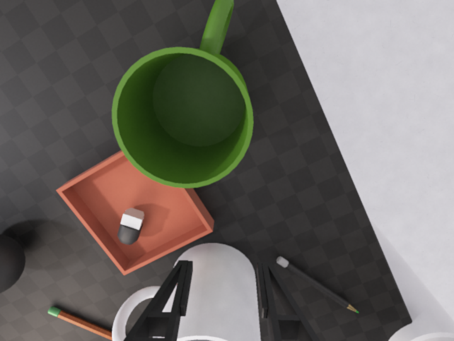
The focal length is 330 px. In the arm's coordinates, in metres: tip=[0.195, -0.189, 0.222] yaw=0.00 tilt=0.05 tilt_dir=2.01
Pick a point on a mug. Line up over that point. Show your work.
Mug: pixel (185, 110)
Spot straight below the gripper: (231, 150)
Error right in the image: about -0.040 m
Error up in the image: about 0.034 m
Image right, in the arm's axes = (cos(yaw), sin(yaw)) = (cos(0.00), sin(0.00)) = (1.000, 0.000)
Image up, in the arm's axes = (-sin(yaw), cos(yaw)) = (0.000, 1.000)
Move = error right * image right + error up * image up = -0.040 * (1.000, 0.000) + 0.034 * (0.000, 1.000) = (-0.040, 0.034) m
Target = tip + move = (0.195, -0.189) + (-0.040, 0.034) = (0.155, -0.155) m
Length of the move = sqrt((-0.040)^2 + 0.034^2) = 0.052 m
Lined up to begin with (within 0.02 m)? 0.052 >= 0.02, so no
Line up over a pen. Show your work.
Pen: pixel (314, 283)
Spot straight below the gripper: (231, 150)
Error right in the image: about 0.088 m
Error up in the image: about -0.135 m
Image right, in the arm's axes = (cos(yaw), sin(yaw)) = (cos(0.00), sin(0.00)) = (1.000, 0.000)
Image up, in the arm's axes = (-sin(yaw), cos(yaw)) = (0.000, 1.000)
Move = error right * image right + error up * image up = 0.088 * (1.000, 0.000) + (-0.135) * (0.000, 1.000) = (0.088, -0.135) m
Target = tip + move = (0.195, -0.189) + (0.088, -0.135) = (0.283, -0.324) m
Length of the move = sqrt(0.088^2 + (-0.135)^2) = 0.161 m
Lined up to begin with (within 0.02 m)? 0.161 >= 0.02, so no
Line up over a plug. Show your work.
Plug: pixel (130, 226)
Spot straight below the gripper: (231, 150)
Error right in the image: about -0.090 m
Error up in the image: about -0.069 m
Image right, in the arm's axes = (cos(yaw), sin(yaw)) = (cos(0.00), sin(0.00)) = (1.000, 0.000)
Image up, in the arm's axes = (-sin(yaw), cos(yaw)) = (0.000, 1.000)
Move = error right * image right + error up * image up = -0.090 * (1.000, 0.000) + (-0.069) * (0.000, 1.000) = (-0.090, -0.069) m
Target = tip + move = (0.195, -0.189) + (-0.090, -0.069) = (0.105, -0.258) m
Length of the move = sqrt((-0.090)^2 + (-0.069)^2) = 0.113 m
Lined up to begin with (within 0.02 m)? 0.113 >= 0.02, so no
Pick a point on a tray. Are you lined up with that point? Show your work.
Tray: pixel (140, 194)
Spot straight below the gripper: (231, 150)
Error right in the image: about -0.084 m
Error up in the image: about -0.045 m
Image right, in the arm's axes = (cos(yaw), sin(yaw)) = (cos(0.00), sin(0.00)) = (1.000, 0.000)
Image up, in the arm's axes = (-sin(yaw), cos(yaw)) = (0.000, 1.000)
Move = error right * image right + error up * image up = -0.084 * (1.000, 0.000) + (-0.045) * (0.000, 1.000) = (-0.084, -0.045) m
Target = tip + move = (0.195, -0.189) + (-0.084, -0.045) = (0.111, -0.234) m
Length of the move = sqrt((-0.084)^2 + (-0.045)^2) = 0.095 m
Lined up (within 0.02 m)? 0.095 >= 0.02, so no
